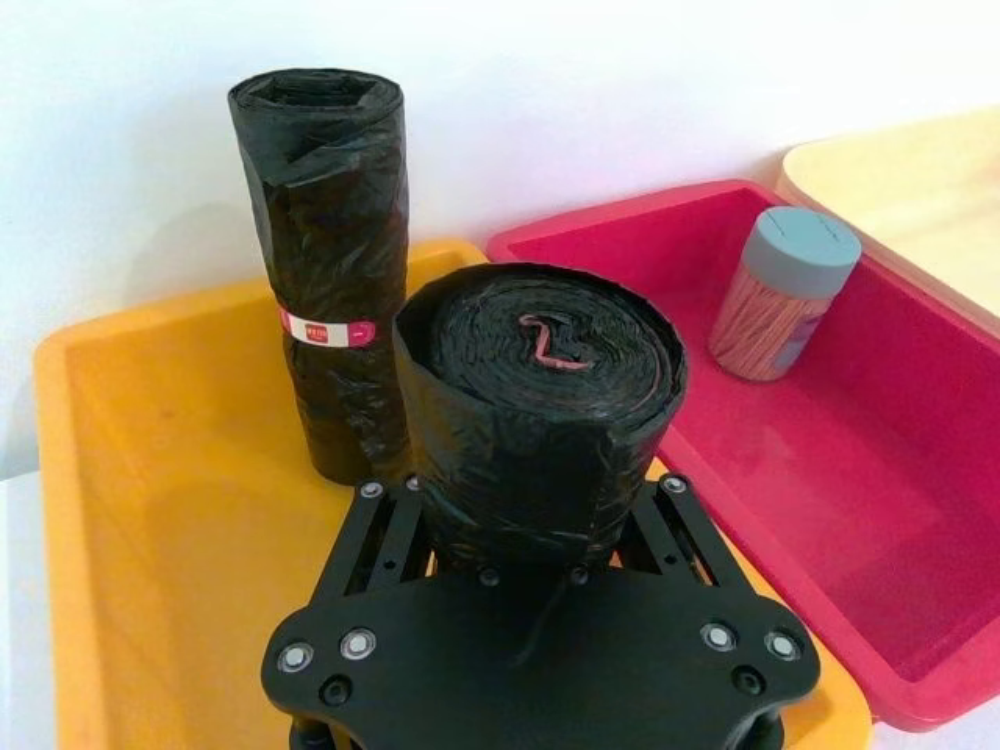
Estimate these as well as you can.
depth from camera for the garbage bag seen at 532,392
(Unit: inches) 4.0
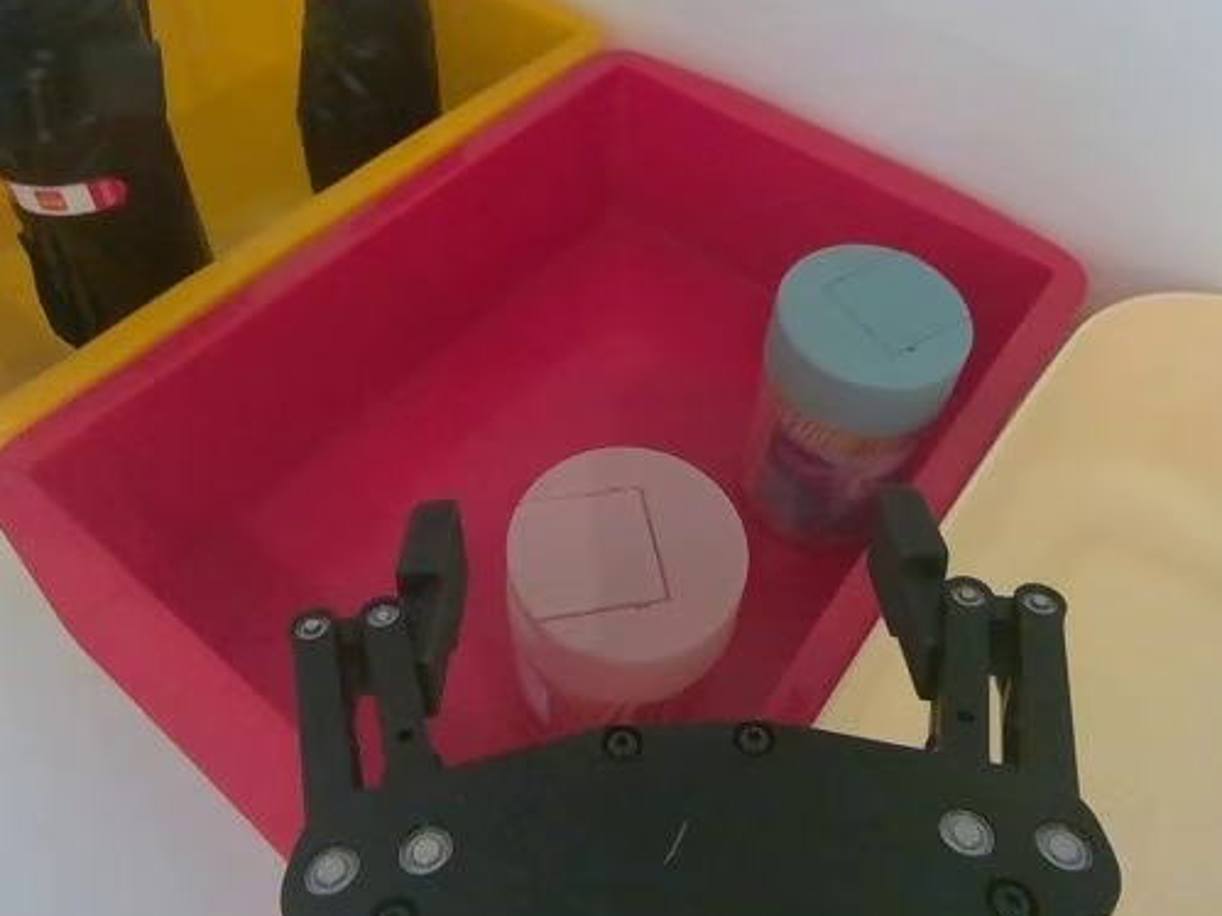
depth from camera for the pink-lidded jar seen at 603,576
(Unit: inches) 7.4
